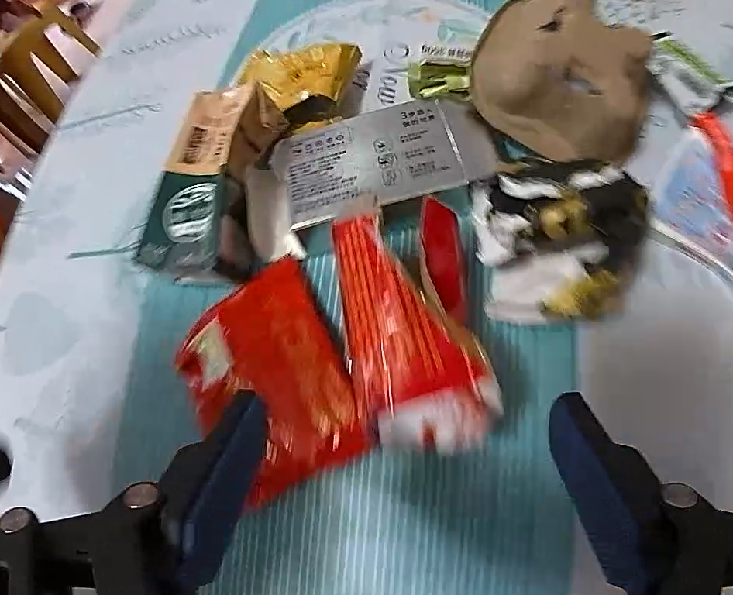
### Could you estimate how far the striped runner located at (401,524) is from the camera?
20.7 cm

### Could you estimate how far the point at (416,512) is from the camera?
20.8 cm

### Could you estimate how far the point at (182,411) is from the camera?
25.3 cm

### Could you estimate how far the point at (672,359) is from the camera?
20.7 cm

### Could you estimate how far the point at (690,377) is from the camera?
20.1 cm

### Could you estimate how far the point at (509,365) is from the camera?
22.6 cm

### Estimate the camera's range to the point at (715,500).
17.4 cm

